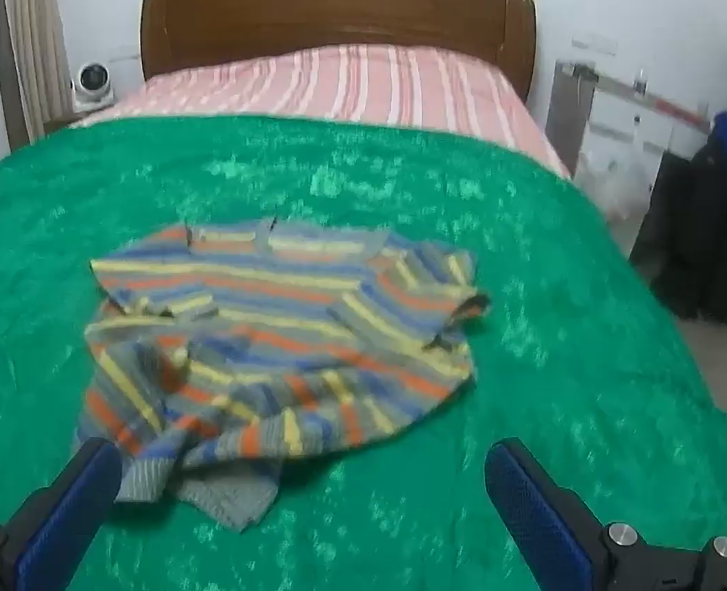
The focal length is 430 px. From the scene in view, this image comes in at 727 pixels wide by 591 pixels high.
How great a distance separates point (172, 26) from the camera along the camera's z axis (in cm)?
170.4

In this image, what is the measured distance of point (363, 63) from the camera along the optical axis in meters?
1.531

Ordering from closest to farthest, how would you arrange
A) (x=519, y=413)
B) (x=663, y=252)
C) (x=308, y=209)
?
(x=519, y=413)
(x=308, y=209)
(x=663, y=252)

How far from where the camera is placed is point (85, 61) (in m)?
1.891

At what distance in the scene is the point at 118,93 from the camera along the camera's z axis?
2.004 meters

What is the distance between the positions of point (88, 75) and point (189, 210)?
77.46 inches

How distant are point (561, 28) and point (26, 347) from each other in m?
2.355

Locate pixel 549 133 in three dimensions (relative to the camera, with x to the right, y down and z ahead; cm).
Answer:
(94.2, -79.4, 190.1)

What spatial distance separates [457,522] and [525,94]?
1998mm

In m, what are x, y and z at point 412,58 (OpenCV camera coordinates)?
(0.224, -0.949, 1.552)

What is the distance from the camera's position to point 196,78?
5.501 feet

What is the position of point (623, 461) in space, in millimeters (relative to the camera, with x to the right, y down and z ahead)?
(249, 147, 330)

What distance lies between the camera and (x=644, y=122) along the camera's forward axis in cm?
145.3

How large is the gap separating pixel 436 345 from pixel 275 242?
268 mm

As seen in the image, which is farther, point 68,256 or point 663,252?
point 663,252

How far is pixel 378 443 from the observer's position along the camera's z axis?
32.9cm

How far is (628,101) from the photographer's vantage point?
4.650ft

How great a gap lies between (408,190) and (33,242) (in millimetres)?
657

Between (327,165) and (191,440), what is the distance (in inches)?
27.71

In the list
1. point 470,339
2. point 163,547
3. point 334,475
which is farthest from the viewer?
point 470,339

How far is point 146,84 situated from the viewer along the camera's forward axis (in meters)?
1.740

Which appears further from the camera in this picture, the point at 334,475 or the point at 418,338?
the point at 418,338

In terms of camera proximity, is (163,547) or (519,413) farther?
(519,413)
